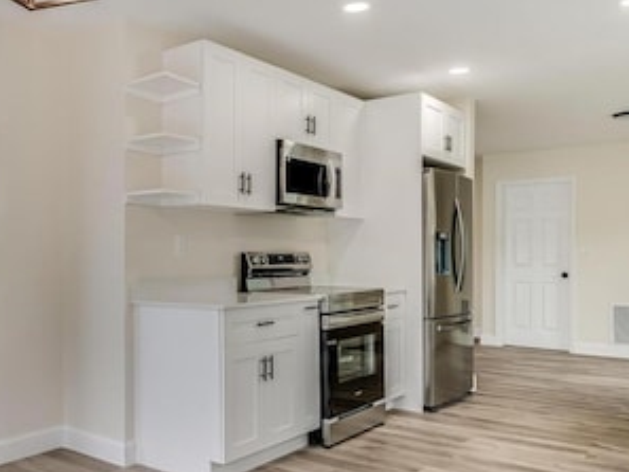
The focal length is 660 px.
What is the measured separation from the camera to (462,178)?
570cm

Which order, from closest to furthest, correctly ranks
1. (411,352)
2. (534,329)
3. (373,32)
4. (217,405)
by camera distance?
(217,405), (373,32), (411,352), (534,329)

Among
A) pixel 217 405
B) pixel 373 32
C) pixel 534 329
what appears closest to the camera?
pixel 217 405

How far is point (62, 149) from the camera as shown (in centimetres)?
376

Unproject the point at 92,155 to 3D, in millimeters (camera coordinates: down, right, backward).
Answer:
(-477, -1310, -3690)

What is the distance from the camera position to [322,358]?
162 inches

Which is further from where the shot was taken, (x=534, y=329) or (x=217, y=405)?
(x=534, y=329)

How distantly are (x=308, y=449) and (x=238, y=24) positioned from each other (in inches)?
101

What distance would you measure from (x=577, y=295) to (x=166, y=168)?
612cm

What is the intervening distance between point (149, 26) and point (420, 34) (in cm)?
164

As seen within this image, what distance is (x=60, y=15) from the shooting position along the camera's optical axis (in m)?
3.47

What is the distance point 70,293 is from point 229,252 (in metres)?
1.13

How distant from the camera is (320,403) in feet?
13.4

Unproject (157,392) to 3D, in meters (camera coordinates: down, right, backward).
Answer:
(0.87, -0.87, -3.51)

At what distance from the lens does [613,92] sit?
596 cm

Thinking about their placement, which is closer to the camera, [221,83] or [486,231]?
[221,83]

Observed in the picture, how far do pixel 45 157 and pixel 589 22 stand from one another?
10.6ft

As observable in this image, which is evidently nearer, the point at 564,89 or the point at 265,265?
the point at 265,265

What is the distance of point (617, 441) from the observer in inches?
180

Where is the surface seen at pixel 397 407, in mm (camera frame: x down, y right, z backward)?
(1302, 584, -5184)

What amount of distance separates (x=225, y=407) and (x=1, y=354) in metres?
1.31

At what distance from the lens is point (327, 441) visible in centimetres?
406

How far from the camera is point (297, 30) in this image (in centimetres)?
399
